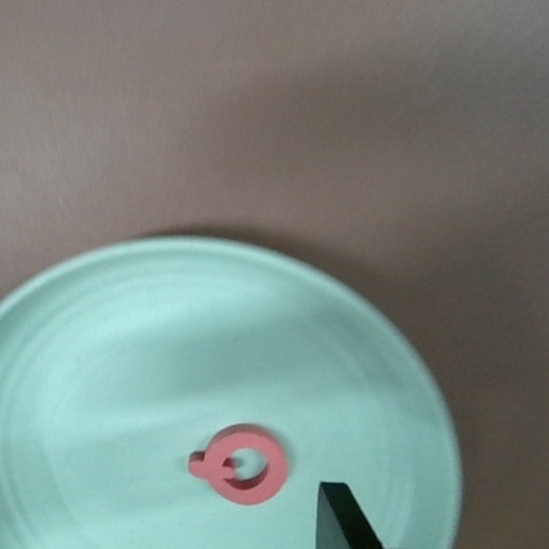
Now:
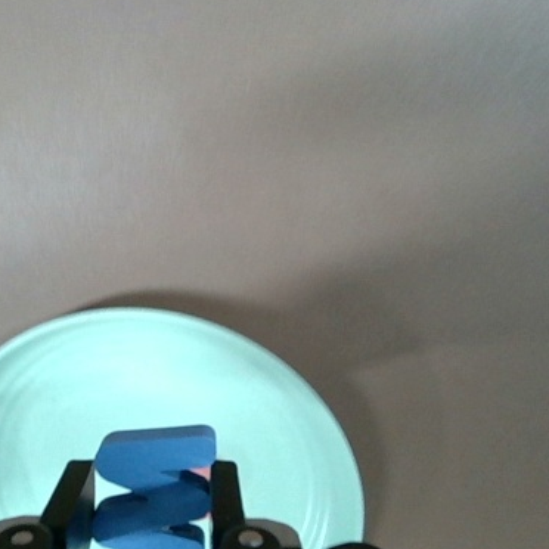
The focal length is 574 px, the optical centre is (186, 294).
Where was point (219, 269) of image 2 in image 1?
[282, 199]
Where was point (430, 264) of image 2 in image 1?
[540, 193]
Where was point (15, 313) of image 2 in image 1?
[32, 256]
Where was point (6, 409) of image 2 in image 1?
[21, 371]
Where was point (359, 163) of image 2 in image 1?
[459, 65]
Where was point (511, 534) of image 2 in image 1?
out of view
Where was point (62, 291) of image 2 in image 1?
[90, 228]
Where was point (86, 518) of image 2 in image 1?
on the gripper
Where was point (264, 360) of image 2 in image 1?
[343, 306]
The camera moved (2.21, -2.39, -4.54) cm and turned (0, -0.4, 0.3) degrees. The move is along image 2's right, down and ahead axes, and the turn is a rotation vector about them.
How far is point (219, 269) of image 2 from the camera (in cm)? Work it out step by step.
In image 1: (282, 199)
Lens distortion: small
Corrected for the turn = (282, 199) rotated by (0, 0.4, -0.3) degrees = (286, 198)
Disparity in y = 198 - 269 = -71 px
Pixels from centre = 198 - 294 = -96 px
Depth = (focal length * move down - pixels from centre * move ahead) / disparity = (574 * (-2.39) - (-96) * (-4.54)) / (-71) = (-1371.86 - 435.84) / (-71) = -1807.7 / (-71) = 25.5 cm
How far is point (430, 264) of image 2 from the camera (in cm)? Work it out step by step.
In image 1: (540, 193)
Lens distortion: small
Corrected for the turn = (540, 193) rotated by (0, 0.4, -0.3) degrees = (545, 191)
Disparity in x = 545 - 430 = 115 px
Pixels from centre = 545 - 186 = 359 px
Depth = (focal length * move right - pixels from centre * move ahead) / disparity = (574 * 2.21 - 359 * (-4.54)) / 115 = (1268.54 - (-1629.86)) / 115 = 2898.4 / 115 = 25.2 cm
